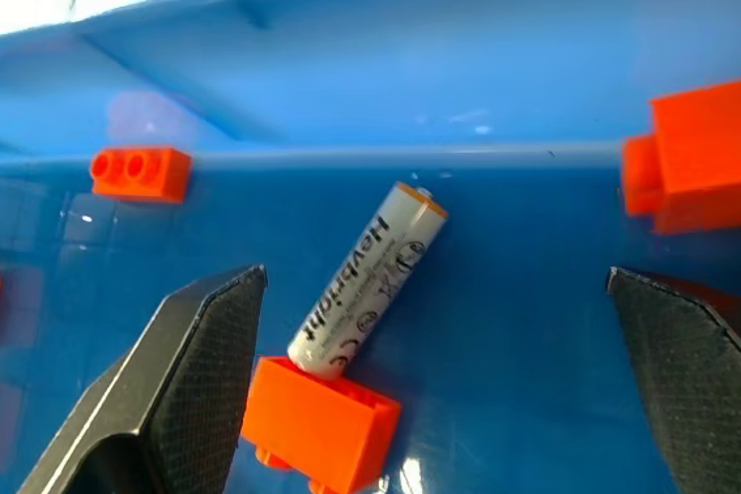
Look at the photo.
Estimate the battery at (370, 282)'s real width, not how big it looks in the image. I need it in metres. About 0.015 metres, judging by the image.
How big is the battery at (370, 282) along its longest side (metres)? close to 0.053 metres
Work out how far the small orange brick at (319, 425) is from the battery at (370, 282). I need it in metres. 0.036 metres
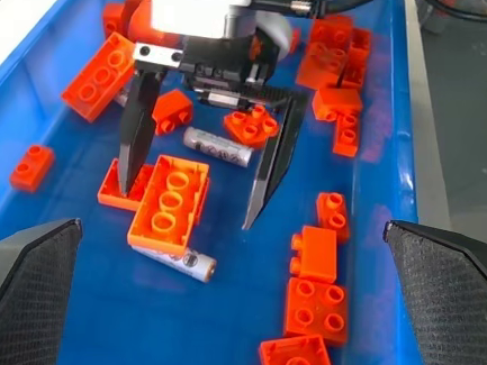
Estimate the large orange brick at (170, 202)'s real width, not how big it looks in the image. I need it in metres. About 0.032 metres, judging by the image.
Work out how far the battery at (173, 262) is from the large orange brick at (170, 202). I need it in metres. 0.033 metres
